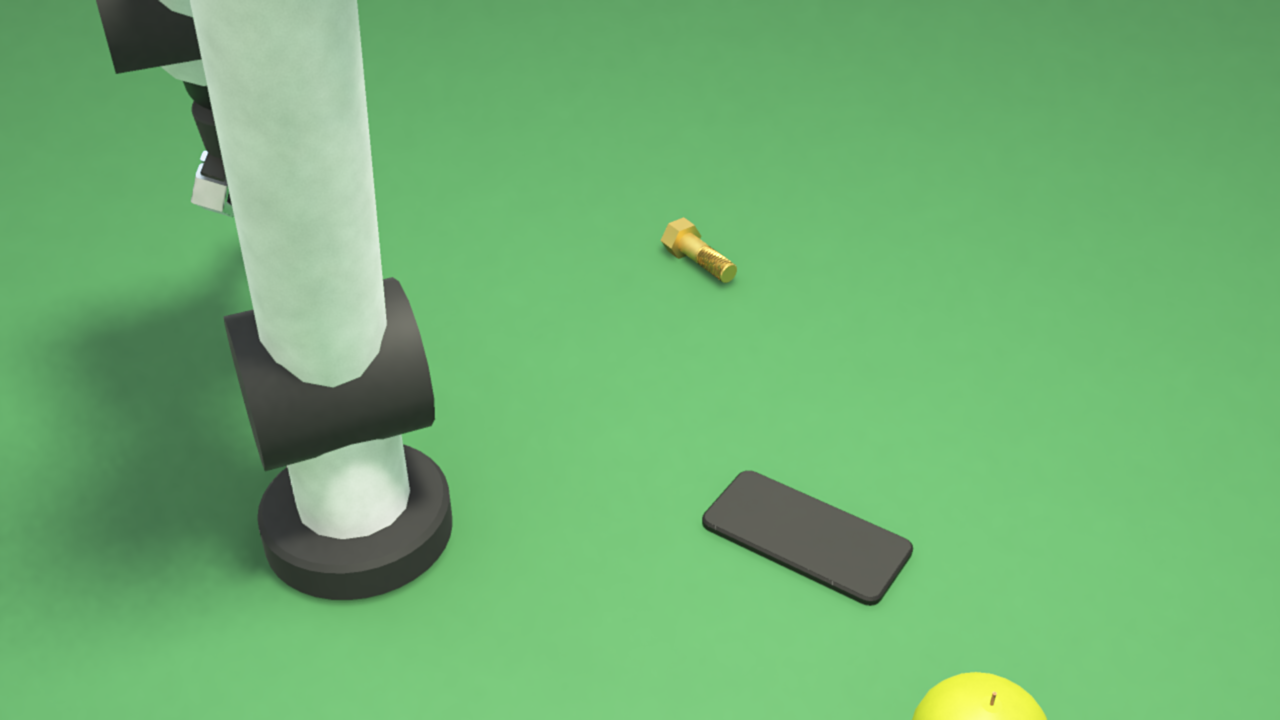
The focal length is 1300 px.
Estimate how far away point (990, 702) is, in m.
0.73
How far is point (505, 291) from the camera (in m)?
1.18
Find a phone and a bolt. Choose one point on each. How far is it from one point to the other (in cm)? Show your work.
Phone: at (809, 537), depth: about 93.1 cm
Bolt: at (692, 247), depth: about 120.0 cm
Offset across the image: about 24.3 cm
Depth offset = 120.0 - 93.1 = 26.9 cm
Total distance = sqrt(offset across the image^2 + depth offset^2) = sqrt(24.3^2 + 26.9^2) = 36.3 cm
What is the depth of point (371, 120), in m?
1.44
